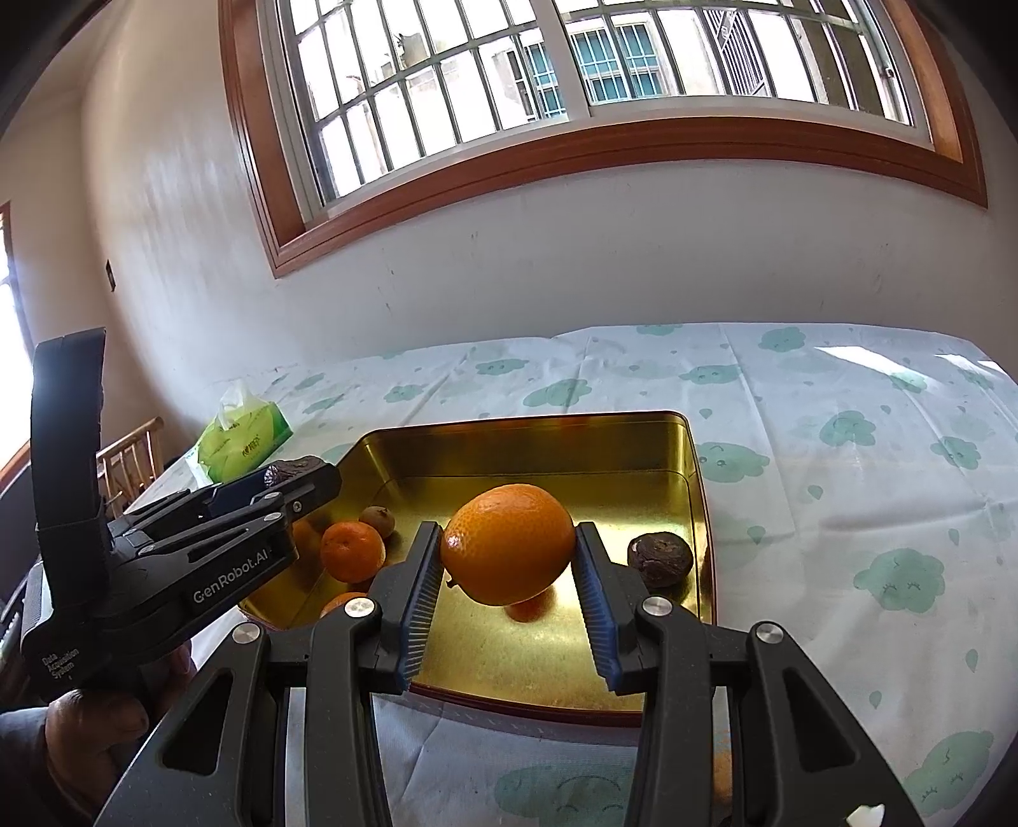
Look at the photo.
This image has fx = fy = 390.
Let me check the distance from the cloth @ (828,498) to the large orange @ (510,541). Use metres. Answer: 0.217
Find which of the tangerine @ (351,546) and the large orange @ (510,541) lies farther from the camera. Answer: tangerine
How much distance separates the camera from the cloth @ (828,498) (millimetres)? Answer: 182
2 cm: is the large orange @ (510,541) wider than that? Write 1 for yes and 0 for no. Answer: 1
